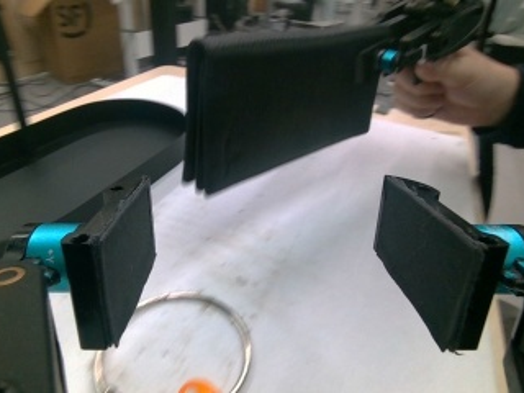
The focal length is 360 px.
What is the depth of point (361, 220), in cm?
32.3
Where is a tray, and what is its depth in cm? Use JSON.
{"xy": [30, 177], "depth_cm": 35.7}
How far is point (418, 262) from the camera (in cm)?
8.8
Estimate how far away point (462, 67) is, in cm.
32.2
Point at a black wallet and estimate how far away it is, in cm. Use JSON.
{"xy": [280, 85], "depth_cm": 23.3}
